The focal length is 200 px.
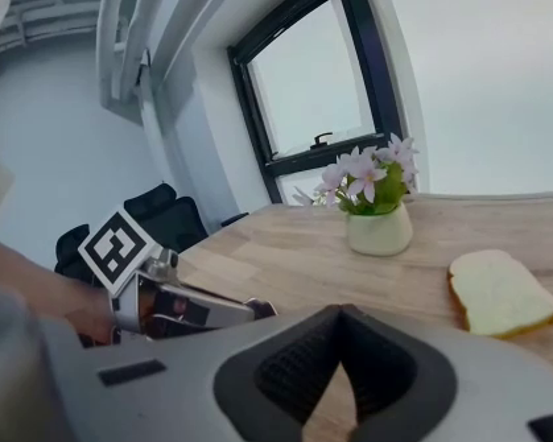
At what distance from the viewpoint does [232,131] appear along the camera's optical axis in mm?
1227

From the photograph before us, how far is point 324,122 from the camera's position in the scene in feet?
3.179

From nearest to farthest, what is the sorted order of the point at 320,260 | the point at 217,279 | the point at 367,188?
the point at 367,188
the point at 320,260
the point at 217,279

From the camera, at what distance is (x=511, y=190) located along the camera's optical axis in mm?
431

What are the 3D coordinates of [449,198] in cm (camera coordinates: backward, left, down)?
(-38.8, -44.4, -5.4)

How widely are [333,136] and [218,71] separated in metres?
0.875

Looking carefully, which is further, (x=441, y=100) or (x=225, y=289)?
(x=441, y=100)

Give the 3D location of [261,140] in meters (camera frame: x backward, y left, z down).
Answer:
(-1.286, 0.112, -0.528)

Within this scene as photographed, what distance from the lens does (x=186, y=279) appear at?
55.6 cm

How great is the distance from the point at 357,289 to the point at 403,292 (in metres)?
0.070

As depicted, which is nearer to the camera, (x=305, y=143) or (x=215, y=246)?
(x=215, y=246)

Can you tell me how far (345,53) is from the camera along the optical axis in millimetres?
705

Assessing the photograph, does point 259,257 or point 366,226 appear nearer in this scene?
point 366,226

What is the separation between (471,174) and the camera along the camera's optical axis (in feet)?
1.782

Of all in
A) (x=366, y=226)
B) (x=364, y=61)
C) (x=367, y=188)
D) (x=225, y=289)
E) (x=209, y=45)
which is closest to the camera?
(x=367, y=188)

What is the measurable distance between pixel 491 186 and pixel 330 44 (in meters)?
1.000

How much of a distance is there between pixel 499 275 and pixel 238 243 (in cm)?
65.5

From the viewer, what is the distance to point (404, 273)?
258mm

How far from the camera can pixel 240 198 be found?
4.222 ft

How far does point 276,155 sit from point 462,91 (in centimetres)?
111.6

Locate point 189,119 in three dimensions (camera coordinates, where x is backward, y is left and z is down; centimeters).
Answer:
(-133.2, 64.9, -69.5)

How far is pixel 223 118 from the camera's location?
1182mm

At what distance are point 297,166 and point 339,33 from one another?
0.759 m
